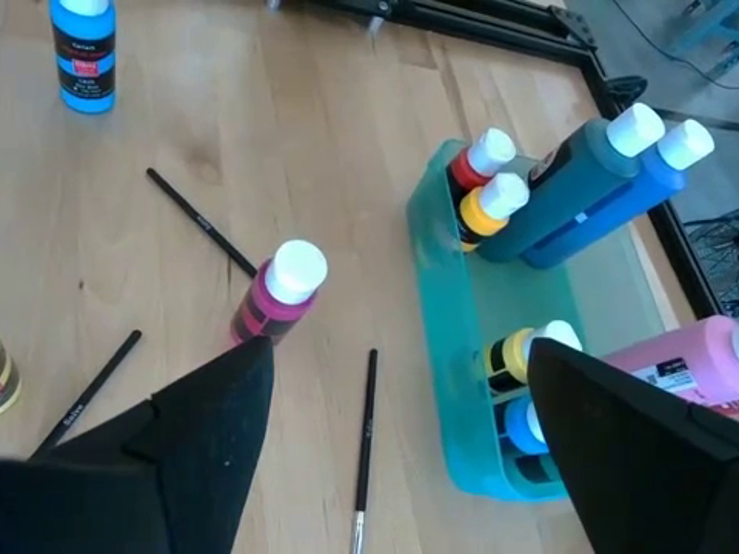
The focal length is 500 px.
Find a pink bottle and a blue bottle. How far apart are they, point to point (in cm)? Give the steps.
Pink bottle: at (708, 360), depth ≈ 28.5 cm
Blue bottle: at (96, 31), depth ≈ 28.8 cm
Offset across the image ≈ 40.2 cm
Depth offset = 28.8 − 28.5 = 0.3 cm
Straight-line distance = √(offset across the image² + depth offset²) = √(40.2² + 0.3²) = 40.2 cm
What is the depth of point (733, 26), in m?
2.89
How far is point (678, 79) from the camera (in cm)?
278.5
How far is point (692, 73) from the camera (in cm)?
290.2
